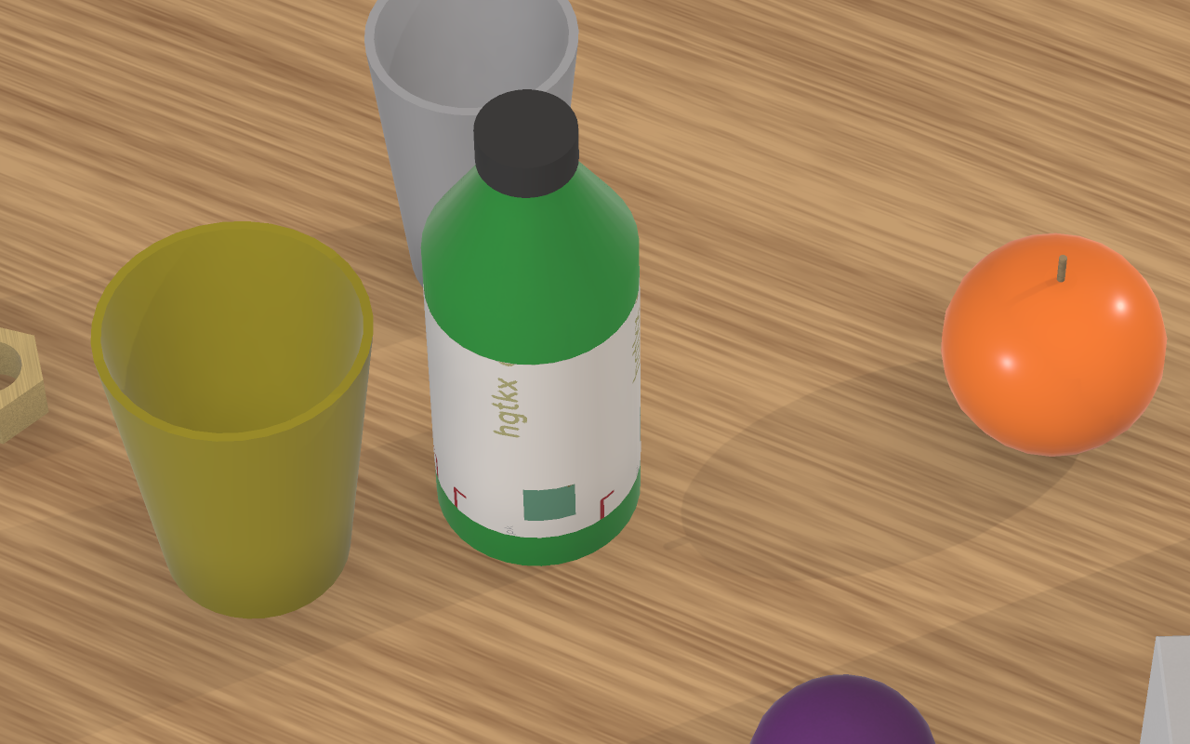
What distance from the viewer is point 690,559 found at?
139.6 cm

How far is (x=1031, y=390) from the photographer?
1375mm

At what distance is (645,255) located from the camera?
4.829 feet

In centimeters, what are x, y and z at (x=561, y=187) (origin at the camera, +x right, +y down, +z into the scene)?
(-0.9, -5.3, 129.0)

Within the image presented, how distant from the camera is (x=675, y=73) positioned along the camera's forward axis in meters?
1.521

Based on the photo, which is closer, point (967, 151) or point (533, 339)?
point (533, 339)

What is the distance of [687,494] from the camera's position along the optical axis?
1.411 meters

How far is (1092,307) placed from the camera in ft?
4.512

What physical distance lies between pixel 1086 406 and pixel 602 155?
0.685 feet

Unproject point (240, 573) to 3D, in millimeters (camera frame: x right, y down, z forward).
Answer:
(-107, 61, 1359)

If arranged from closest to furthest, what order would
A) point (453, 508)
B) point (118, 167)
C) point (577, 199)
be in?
point (577, 199) < point (453, 508) < point (118, 167)

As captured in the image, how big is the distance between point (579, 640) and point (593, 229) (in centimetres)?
14.5

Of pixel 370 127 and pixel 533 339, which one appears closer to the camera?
pixel 533 339

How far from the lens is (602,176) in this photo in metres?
1.493

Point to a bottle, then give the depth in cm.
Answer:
[533, 341], 130.7 cm

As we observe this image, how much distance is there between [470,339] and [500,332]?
0.013 metres

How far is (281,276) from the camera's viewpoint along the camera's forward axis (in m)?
1.353

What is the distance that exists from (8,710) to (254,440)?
0.442ft
